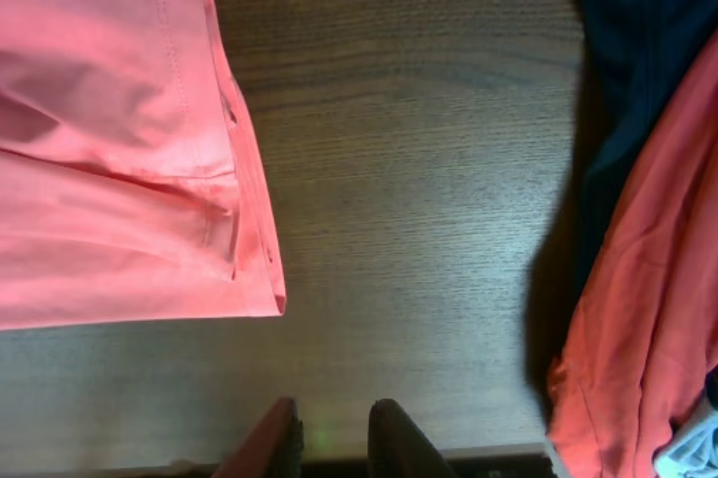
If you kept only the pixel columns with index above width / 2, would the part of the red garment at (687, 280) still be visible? Yes.
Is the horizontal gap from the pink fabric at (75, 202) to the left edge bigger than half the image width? No.
